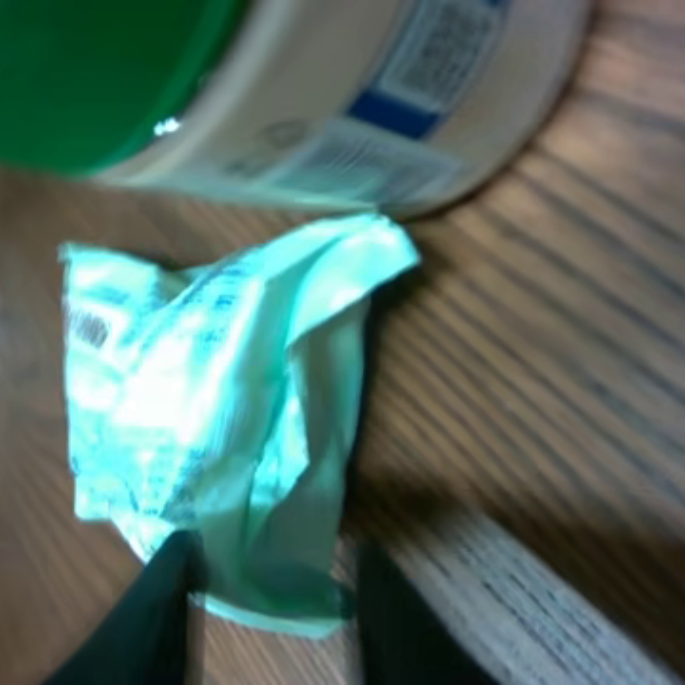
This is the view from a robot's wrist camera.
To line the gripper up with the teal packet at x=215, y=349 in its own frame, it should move 13 millimetres left and 24 millimetres up.
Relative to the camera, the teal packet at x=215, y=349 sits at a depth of 110 millimetres.
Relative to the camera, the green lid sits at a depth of 55 millimetres.
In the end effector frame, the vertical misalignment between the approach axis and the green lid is 69 millimetres up.
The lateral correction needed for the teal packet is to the left.
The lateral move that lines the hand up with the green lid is 22 millimetres left.
